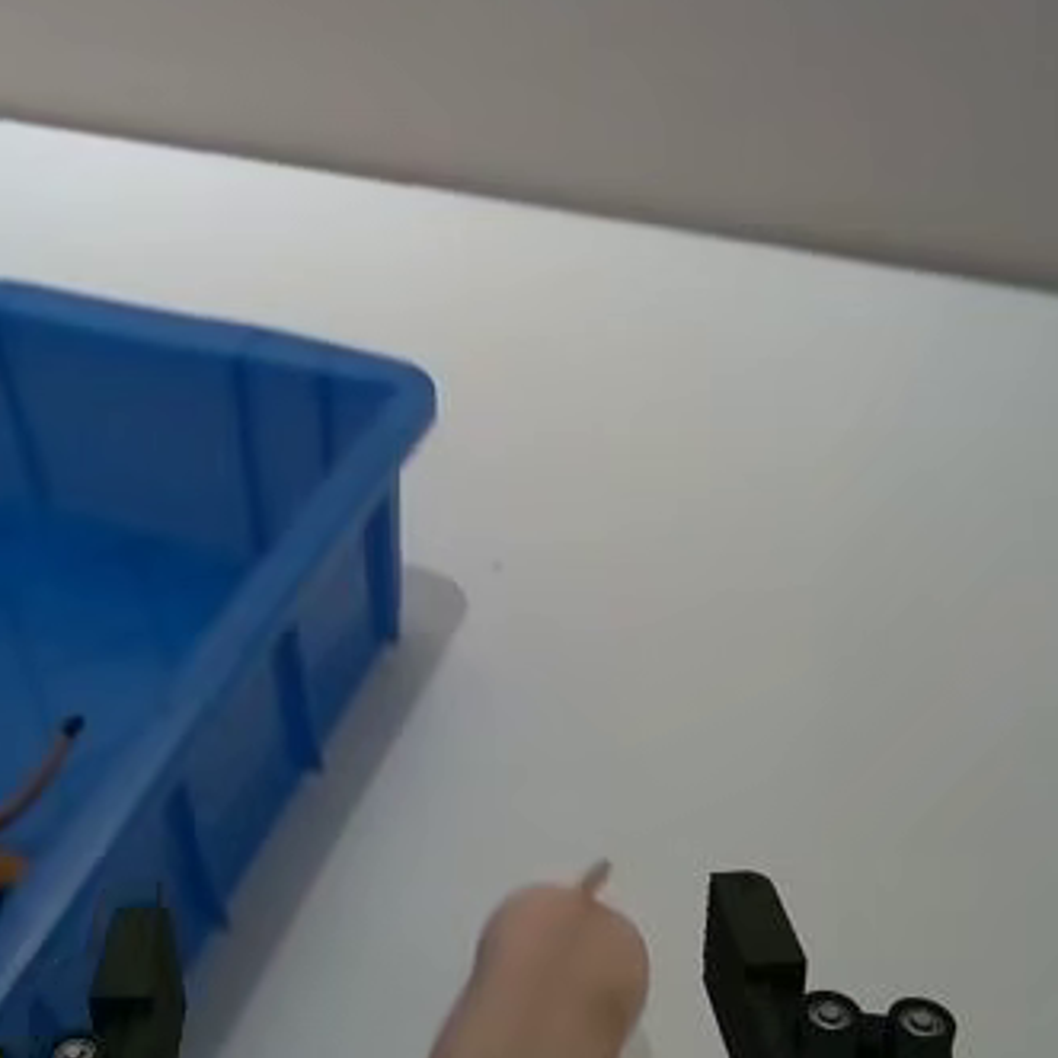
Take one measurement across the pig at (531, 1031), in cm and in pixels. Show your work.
Actual size ≈ 2.9 cm
Endpoints: (447, 1013), (619, 1051)
Size in pixels = √((619 − 447)² + (1051 − 1013)²) = 176 px
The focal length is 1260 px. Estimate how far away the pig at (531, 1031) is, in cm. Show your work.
Depth = focal length × actual size ÷ size in pixels = 1260 × 2.9 ÷ 176 = 20.8 cm
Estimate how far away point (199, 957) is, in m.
0.264
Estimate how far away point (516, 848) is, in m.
0.283
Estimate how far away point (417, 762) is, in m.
0.301
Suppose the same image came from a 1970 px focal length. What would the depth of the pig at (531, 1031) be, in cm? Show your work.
Depth = focal length × actual size ÷ size in pixels = 1970 × 2.9 ÷ 176 = 32.5 cm
